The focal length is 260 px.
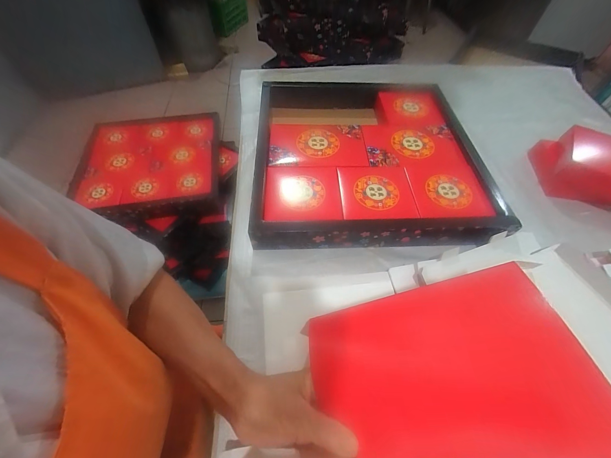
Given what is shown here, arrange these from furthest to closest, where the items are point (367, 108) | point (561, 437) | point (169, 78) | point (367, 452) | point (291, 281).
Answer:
point (169, 78), point (367, 108), point (291, 281), point (367, 452), point (561, 437)

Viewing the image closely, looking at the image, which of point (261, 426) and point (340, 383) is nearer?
point (261, 426)

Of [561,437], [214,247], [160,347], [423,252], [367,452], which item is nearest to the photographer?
[561,437]

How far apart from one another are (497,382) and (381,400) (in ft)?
0.306

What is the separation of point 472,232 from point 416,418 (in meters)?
0.309

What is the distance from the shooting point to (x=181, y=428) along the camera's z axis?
0.313 m

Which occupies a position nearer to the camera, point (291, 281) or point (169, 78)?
point (291, 281)

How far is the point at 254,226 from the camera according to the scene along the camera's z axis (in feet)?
1.350

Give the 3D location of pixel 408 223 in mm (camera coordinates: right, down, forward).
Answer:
(160, -8, 410)

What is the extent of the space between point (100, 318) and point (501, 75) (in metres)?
1.103

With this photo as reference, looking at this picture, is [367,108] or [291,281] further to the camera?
[367,108]

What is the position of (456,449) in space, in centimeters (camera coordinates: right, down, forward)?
(11.5, 16.8, 20.1)

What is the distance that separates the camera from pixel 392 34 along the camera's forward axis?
37.37 inches

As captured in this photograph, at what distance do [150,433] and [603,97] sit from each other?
260.4 centimetres

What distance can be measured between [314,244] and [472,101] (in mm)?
682

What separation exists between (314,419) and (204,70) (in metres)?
2.556

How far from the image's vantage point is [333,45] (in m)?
0.952

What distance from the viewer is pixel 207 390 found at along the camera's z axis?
248mm

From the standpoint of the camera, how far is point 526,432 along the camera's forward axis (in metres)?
0.186

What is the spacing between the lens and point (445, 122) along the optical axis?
0.571 m

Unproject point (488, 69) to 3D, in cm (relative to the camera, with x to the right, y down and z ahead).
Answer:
(58.4, -51.1, 84.5)

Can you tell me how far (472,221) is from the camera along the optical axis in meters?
0.414

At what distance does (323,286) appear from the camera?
0.388 m
